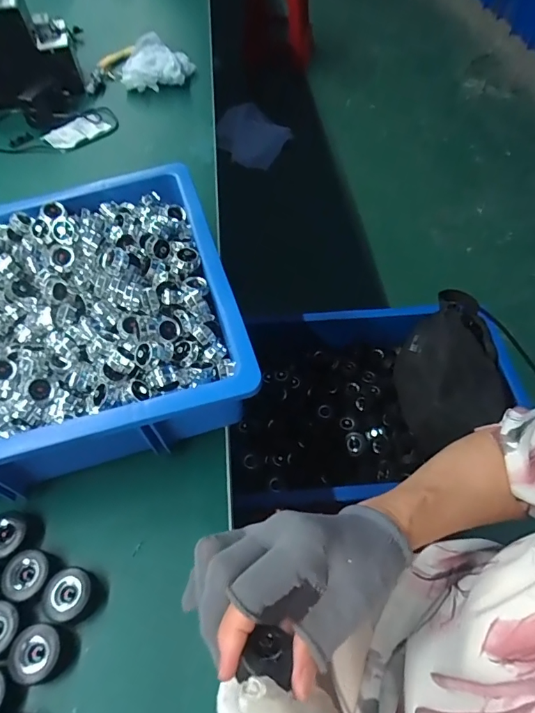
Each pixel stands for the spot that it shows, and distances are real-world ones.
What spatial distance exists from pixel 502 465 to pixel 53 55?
90.0cm

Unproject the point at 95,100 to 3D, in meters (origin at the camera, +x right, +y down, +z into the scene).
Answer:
(-0.309, -0.460, 0.802)

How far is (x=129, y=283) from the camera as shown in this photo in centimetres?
39.8

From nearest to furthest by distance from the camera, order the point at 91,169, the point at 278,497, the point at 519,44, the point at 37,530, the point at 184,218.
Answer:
1. the point at 37,530
2. the point at 184,218
3. the point at 278,497
4. the point at 91,169
5. the point at 519,44

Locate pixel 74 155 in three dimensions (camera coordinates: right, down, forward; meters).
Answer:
(-0.305, -0.318, 0.706)

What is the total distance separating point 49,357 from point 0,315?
0.218 feet

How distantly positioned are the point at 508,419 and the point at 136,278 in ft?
1.221

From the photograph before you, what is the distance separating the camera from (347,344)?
2.510ft

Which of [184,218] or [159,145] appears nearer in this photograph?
[184,218]

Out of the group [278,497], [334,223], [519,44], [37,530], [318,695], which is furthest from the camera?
[519,44]

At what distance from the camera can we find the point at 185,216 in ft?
1.538

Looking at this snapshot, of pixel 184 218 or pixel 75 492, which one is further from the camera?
pixel 184 218

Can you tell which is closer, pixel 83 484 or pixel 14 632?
pixel 14 632

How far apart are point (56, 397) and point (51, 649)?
18.4 centimetres

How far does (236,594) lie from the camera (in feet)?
0.845

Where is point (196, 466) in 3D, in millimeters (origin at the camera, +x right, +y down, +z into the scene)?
(-65, 100, 407)

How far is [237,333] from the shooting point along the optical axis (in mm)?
371

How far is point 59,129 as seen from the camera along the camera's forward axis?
72.9 cm

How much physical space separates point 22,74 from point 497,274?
1695 mm

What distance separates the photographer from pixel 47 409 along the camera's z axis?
36.8 cm

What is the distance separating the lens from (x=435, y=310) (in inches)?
28.77

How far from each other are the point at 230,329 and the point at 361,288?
1.162 meters

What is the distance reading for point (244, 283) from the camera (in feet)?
4.938
